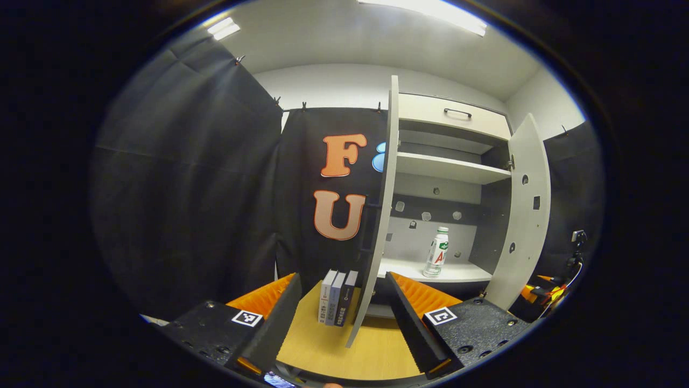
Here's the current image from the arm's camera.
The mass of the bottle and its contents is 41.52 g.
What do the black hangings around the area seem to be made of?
They seem to be made of fabric.
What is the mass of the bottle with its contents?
41.52 g
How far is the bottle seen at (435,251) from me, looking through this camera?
48.1 cm.
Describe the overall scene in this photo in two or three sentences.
A gripper with two orange-lined jaws faces an open cabinet standing on a yellowish surface, with a bottle inside and a few books beside it. Dark curtains hang around the area, and large letter decorations are fixed to the one at the back.
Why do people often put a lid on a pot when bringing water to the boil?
A lid traps heat and steam, so the water boils sooner.
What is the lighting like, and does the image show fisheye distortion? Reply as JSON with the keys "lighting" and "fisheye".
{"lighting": "bright overhead ceiling lights", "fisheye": true}
